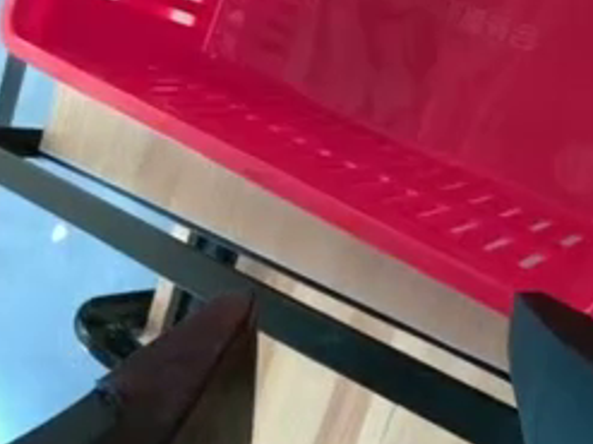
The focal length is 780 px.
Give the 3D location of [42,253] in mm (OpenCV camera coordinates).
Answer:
(-562, 67, 1748)

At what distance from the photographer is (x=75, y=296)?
1690 mm

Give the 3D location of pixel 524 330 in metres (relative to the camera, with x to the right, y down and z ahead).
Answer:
(0.029, 0.014, 0.099)

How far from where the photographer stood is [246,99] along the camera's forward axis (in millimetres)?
193

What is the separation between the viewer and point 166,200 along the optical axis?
0.238 m

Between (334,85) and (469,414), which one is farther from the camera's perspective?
(334,85)

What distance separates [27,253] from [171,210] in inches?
64.58

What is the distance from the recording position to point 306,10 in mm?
207

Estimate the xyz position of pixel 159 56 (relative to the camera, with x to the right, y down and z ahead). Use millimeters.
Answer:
(-37, -45, 211)

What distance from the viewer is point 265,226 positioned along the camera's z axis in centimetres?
22.0

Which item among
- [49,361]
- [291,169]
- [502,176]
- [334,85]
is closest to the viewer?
[291,169]

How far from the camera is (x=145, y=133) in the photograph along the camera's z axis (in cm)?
24.7

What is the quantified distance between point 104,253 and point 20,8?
1496mm

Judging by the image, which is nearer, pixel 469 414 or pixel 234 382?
pixel 234 382

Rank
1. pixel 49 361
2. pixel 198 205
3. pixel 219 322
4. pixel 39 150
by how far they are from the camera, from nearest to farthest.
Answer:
pixel 219 322, pixel 198 205, pixel 39 150, pixel 49 361

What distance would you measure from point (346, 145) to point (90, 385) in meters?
1.595

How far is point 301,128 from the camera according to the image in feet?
0.595

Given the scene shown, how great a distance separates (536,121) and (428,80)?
0.029 metres

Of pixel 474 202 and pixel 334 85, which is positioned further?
pixel 334 85

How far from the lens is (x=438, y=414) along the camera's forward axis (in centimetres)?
16.0

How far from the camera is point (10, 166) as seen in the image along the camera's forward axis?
0.235 meters

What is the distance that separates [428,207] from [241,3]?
0.317ft
